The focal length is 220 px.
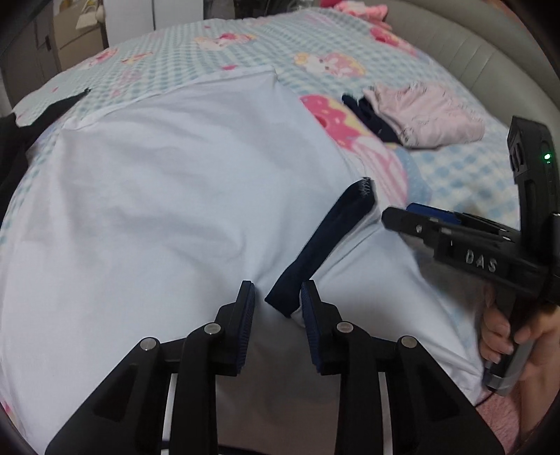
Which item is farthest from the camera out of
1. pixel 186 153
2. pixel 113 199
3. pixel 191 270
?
pixel 186 153

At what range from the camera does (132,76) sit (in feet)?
1.01

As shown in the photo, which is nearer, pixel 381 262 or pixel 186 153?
pixel 381 262

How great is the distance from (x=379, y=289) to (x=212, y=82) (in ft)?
1.10

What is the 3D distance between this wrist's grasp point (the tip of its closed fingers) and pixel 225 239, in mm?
44

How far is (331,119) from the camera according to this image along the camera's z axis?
221 millimetres

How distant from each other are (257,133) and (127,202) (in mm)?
135

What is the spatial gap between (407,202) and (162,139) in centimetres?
24.6

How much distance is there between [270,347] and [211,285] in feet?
0.15

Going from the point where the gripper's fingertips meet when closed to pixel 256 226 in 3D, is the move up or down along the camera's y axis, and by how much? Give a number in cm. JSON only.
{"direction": "up", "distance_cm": 3.8}

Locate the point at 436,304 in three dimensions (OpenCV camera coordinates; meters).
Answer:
(0.108, 0.048, 0.108)

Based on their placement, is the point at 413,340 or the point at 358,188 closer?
the point at 413,340

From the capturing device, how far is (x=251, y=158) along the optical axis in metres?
0.18

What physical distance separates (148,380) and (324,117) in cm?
27.1

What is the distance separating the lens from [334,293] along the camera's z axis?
0.12 metres

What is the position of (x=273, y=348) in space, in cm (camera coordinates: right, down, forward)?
(-0.1, 6.1, 10.3)

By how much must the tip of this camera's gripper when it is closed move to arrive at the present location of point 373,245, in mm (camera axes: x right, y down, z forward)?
(69, -26, 8)

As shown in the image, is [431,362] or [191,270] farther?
[191,270]

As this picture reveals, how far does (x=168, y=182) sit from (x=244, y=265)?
97 millimetres

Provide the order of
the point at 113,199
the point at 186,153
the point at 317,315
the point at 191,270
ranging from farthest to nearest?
the point at 186,153, the point at 113,199, the point at 191,270, the point at 317,315

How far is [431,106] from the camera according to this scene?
0.703 feet

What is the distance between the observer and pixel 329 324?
78 millimetres

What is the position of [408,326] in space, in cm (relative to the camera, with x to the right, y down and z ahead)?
(8.1, 5.6, 10.3)

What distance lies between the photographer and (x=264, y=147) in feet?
0.61

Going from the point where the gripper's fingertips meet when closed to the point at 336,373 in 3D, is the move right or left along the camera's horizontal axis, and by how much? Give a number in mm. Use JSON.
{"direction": "right", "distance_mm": 23}

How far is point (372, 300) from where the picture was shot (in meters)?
0.12

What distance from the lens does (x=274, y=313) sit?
11.2 cm
